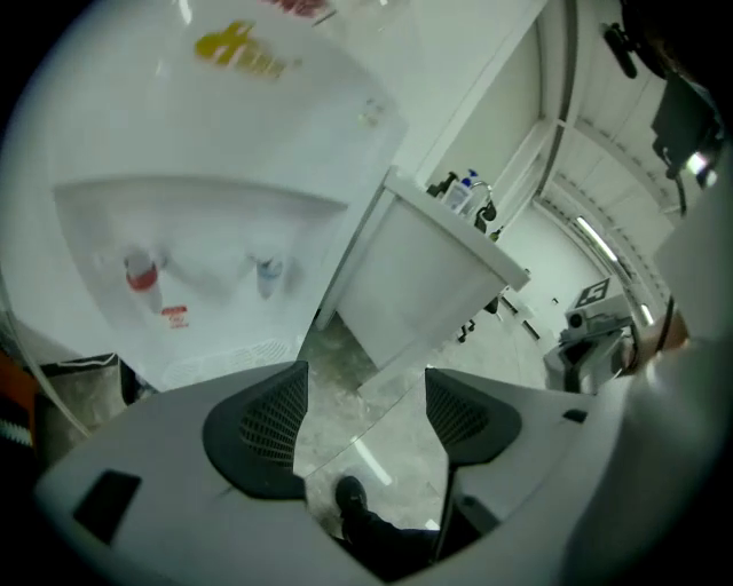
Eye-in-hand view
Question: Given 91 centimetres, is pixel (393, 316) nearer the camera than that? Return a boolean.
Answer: true

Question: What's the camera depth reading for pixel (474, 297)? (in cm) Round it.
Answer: 40 centimetres

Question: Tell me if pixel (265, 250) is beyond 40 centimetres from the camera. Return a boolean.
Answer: false

